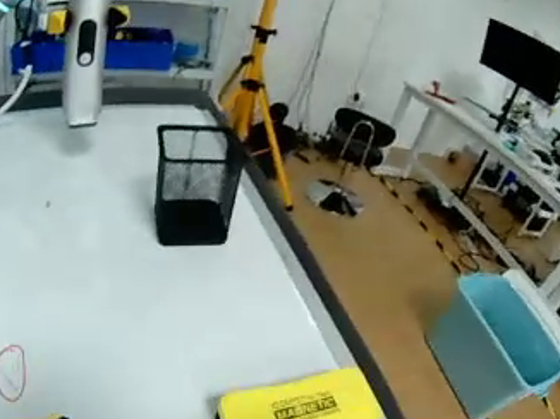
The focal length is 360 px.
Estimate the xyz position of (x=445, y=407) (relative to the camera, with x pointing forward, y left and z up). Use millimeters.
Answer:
(1121, -642, -728)

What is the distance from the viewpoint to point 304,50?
2.503 metres

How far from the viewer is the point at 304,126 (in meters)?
2.900

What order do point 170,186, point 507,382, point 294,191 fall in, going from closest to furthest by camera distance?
point 170,186
point 507,382
point 294,191

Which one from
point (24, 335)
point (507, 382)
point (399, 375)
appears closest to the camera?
point (24, 335)

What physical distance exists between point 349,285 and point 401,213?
2.939 feet

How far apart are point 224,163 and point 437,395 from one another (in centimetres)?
130.6

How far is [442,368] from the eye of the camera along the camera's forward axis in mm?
1273

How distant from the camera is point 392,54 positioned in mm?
2741

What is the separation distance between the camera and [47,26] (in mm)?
313

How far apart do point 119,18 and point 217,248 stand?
286 millimetres

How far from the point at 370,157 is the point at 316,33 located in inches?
47.12

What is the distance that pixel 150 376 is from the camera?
224mm

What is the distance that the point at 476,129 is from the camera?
1.766m

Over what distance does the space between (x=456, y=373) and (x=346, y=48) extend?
7.712ft

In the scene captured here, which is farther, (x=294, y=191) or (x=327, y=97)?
(x=327, y=97)

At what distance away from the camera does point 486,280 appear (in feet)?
4.289

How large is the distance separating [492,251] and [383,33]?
1.863m

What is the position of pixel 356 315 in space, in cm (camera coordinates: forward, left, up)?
(143.4, -32.0, -43.2)

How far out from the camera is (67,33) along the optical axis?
323 millimetres

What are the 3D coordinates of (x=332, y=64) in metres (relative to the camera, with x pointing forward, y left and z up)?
(2.643, -0.401, 1.137)

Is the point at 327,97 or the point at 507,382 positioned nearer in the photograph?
the point at 507,382

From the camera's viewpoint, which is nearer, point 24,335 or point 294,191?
point 24,335
